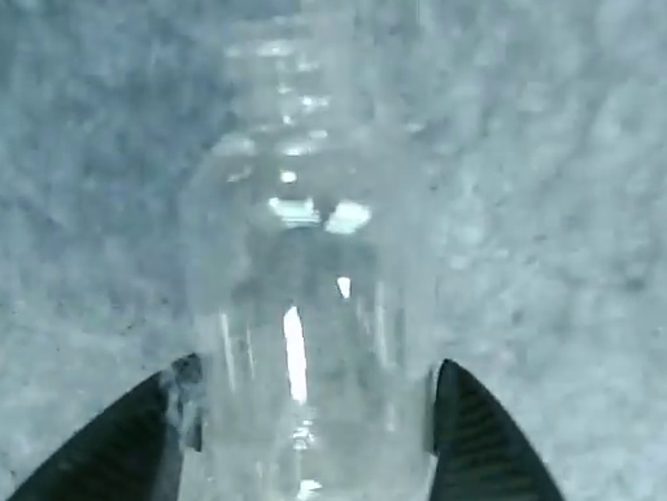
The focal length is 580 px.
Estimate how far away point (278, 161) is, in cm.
10.6
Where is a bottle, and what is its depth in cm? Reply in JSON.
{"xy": [305, 207], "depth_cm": 10.8}
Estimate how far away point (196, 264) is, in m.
0.119
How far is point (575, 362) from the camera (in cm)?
12.8
